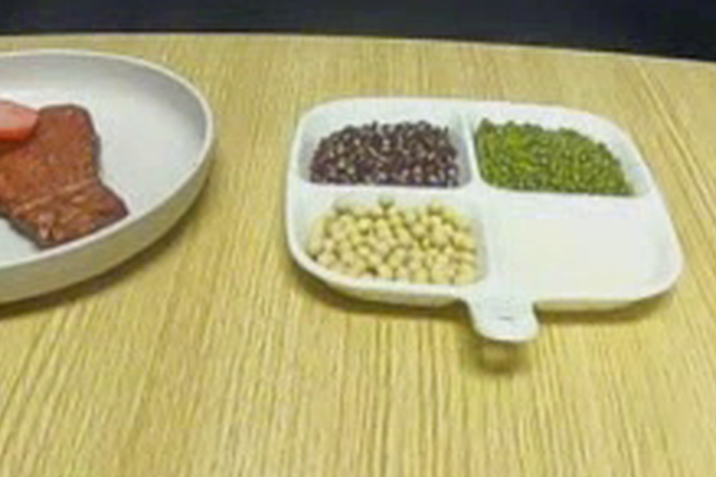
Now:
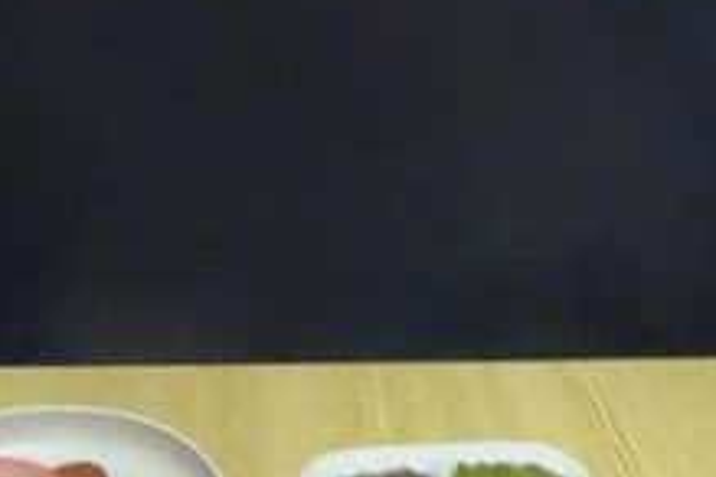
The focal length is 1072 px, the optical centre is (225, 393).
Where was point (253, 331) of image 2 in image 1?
[289, 29]
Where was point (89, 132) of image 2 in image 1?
out of view
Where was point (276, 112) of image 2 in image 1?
out of view
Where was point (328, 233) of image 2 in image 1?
out of view
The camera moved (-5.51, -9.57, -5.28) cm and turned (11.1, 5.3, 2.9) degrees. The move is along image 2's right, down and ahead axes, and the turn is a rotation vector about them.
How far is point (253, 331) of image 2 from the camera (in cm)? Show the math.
Same point in image 1: (289, 29)
Lens distortion: too large to triangulate
Estimated depth ≈ 79.6 cm
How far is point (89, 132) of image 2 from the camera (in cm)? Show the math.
Same point in image 1: out of view, so can't triangulate
Estimated depth ≈ 72.1 cm
